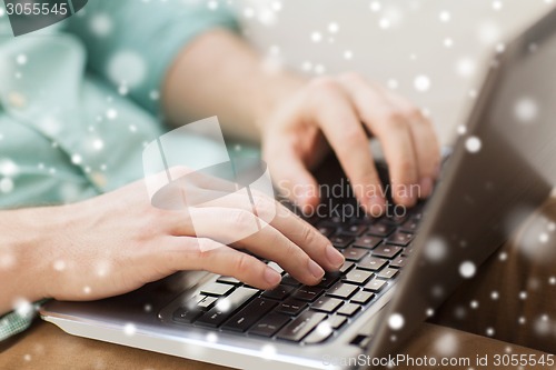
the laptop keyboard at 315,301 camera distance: 0.901 meters
